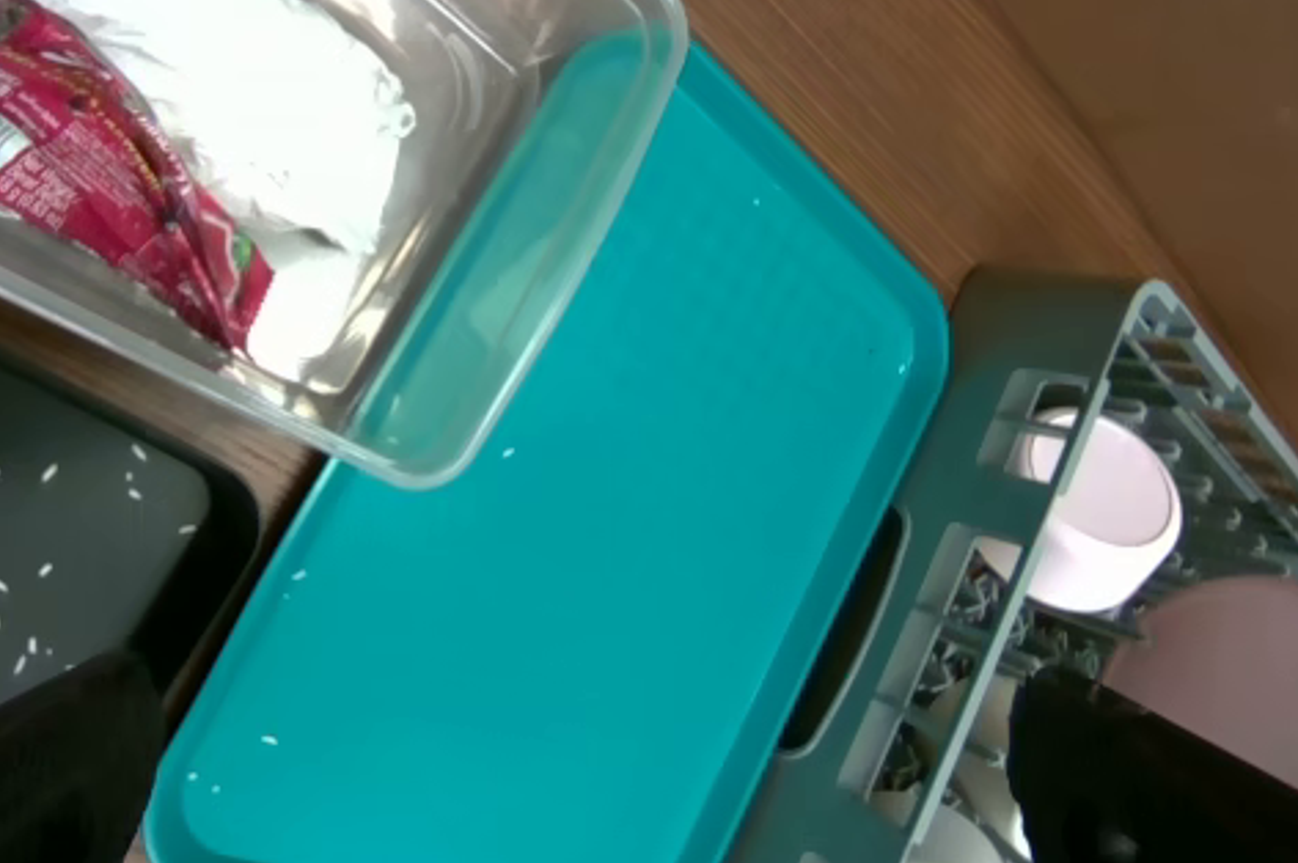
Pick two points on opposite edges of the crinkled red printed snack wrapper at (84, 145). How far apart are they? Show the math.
Real size ≈ 5.1 cm
Edges: (36, 227), (124, 81)
Apparent size = √((124 - 36)² + (227 - 81)²) = 170 px
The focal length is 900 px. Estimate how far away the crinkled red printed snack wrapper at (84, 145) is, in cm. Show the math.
Depth = focal length · real size / apparent size = 900 · 5.1 / 170 = 27.0 cm
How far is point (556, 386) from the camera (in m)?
0.41
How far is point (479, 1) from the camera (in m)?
0.36
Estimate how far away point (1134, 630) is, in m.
0.54
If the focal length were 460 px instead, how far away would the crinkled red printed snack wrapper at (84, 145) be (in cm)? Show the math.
Depth = focal length · real size / apparent size = 460 · 5.1 / 170 = 13.8 cm
